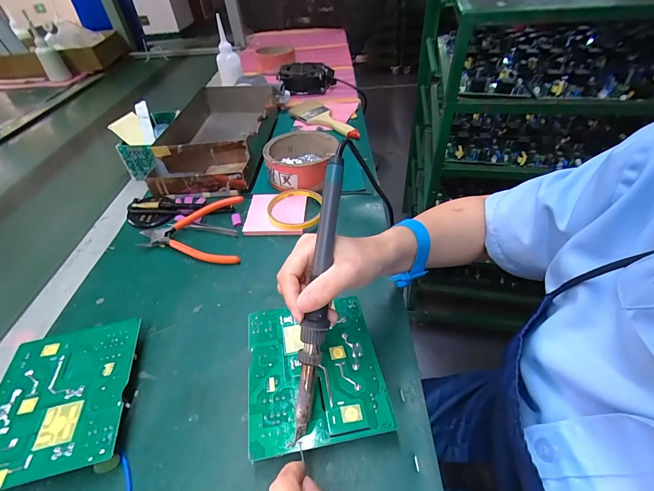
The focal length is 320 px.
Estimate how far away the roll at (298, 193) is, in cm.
47.9
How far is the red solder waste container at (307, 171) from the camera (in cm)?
53.8
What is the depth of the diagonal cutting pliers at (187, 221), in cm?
44.8
